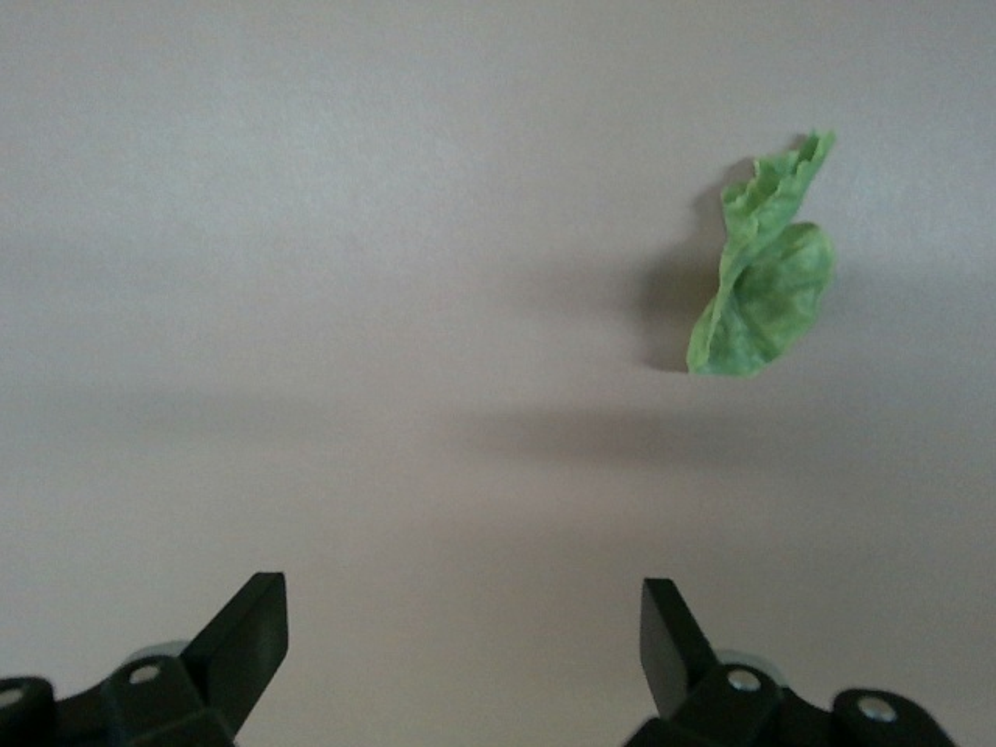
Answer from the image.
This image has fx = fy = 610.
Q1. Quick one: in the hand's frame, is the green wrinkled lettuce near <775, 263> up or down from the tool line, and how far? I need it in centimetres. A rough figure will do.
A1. Up 11 centimetres

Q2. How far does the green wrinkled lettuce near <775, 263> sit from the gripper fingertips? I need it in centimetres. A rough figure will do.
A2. Approx. 27 centimetres

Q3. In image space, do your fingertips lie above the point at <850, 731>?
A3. Yes

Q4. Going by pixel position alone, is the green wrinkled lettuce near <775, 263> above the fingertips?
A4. Yes

